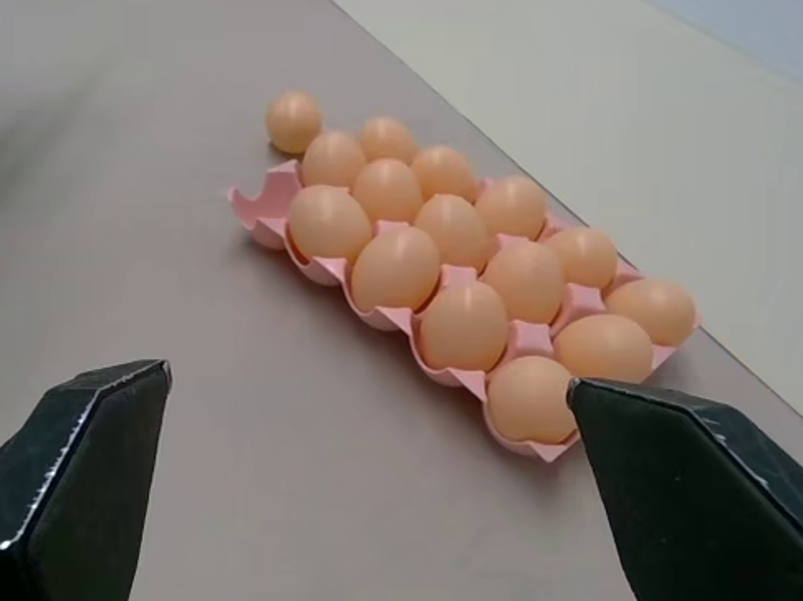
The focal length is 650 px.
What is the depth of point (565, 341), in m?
0.289
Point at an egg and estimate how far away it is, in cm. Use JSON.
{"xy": [605, 345], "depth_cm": 28.0}
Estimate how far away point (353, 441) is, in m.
0.278
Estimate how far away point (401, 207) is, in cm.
34.6
